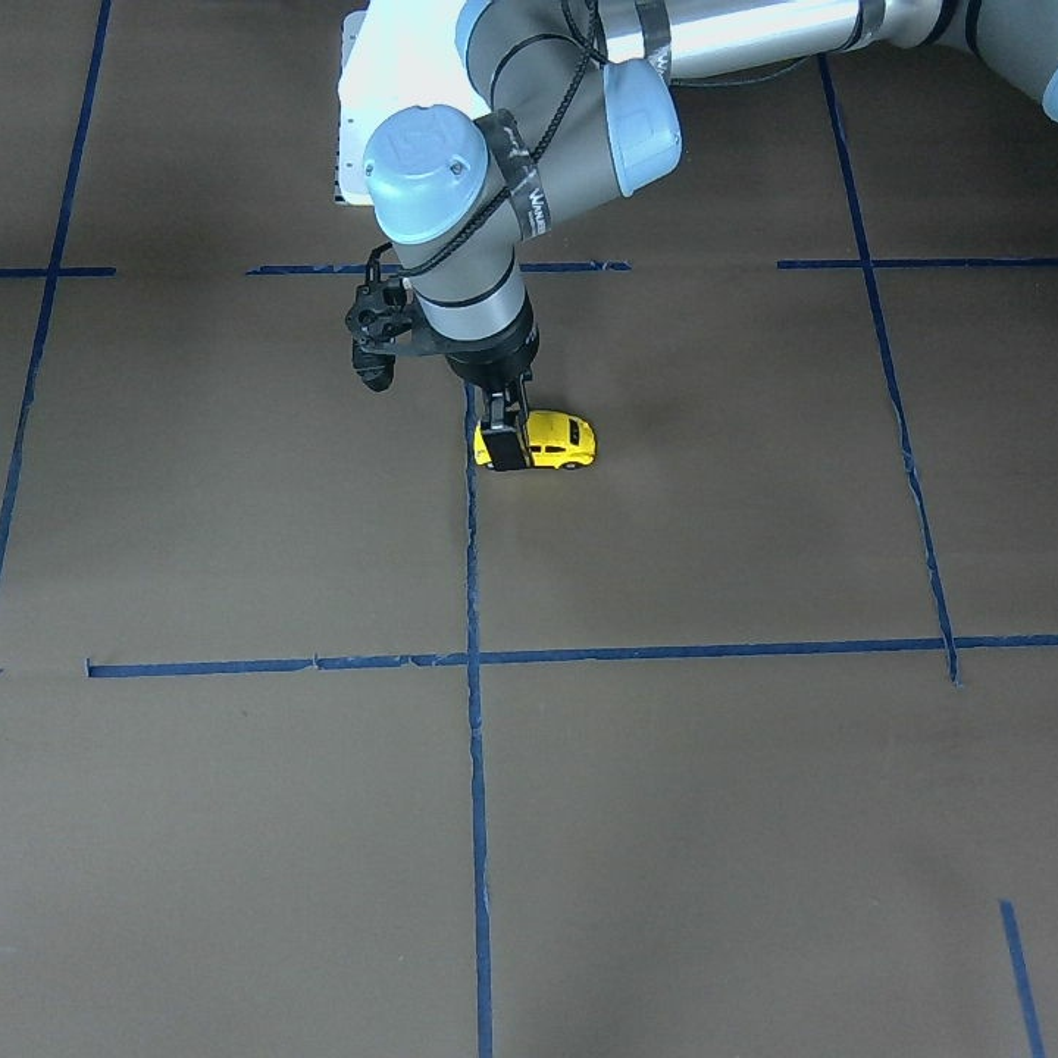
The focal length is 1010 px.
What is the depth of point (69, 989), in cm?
72.2
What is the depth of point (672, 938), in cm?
75.1
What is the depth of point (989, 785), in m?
0.81
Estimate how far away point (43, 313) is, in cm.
95.7
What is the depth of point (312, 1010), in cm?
72.4
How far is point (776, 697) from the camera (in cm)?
83.0
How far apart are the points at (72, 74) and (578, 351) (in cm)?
62.6
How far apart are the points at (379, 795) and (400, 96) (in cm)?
70.7
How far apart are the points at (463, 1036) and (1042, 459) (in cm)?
70.0
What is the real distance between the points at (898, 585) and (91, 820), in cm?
68.3
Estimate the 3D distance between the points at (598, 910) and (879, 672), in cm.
30.3
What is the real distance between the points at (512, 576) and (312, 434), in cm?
22.7
